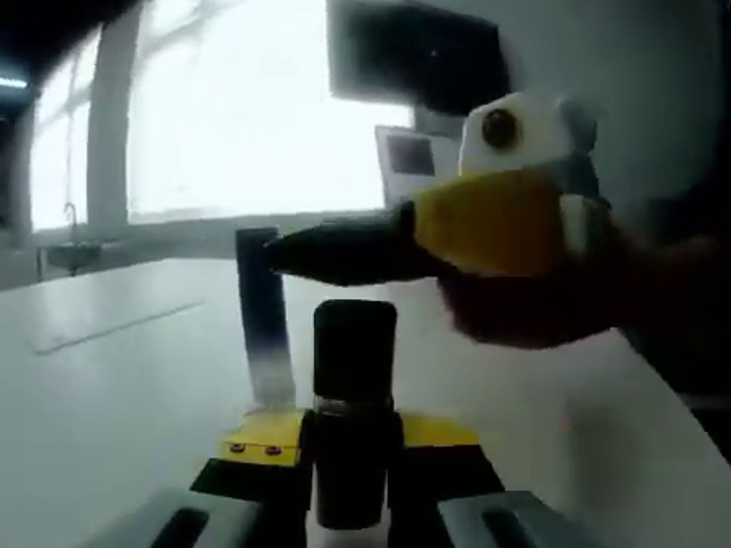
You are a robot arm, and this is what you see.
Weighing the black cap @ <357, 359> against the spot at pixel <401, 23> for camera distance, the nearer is the black cap @ <357, 359>.
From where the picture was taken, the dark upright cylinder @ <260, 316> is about two hundred twenty-six millimetres away.
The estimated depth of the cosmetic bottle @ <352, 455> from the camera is ninety-four millimetres.
